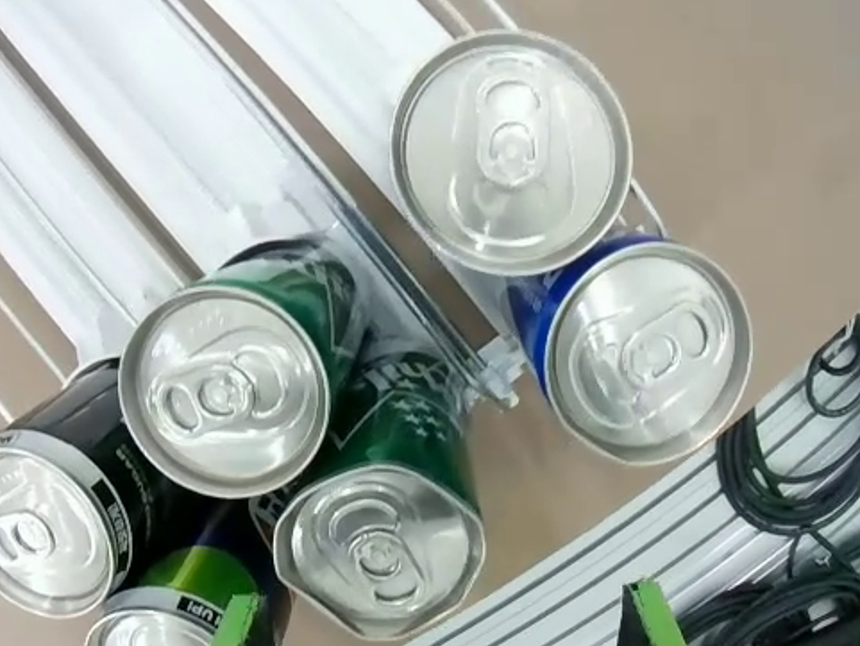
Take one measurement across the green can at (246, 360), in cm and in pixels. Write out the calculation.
True size ≈ 4.8 cm
Opposite edges: (198, 282), (310, 461)
Size in the image = √((310 - 198)² + (461 - 282)²) = 211 px
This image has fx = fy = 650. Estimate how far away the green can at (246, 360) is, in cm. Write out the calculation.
Depth = focal length · true size / size in the image = 650 · 4.8 / 211 = 14.8 cm
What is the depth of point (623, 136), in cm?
11.8
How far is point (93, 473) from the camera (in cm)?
15.9
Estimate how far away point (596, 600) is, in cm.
47.7
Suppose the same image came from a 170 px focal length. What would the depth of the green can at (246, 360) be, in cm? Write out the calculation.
Depth = focal length · true size / size in the image = 170 · 4.8 / 211 = 3.9 cm
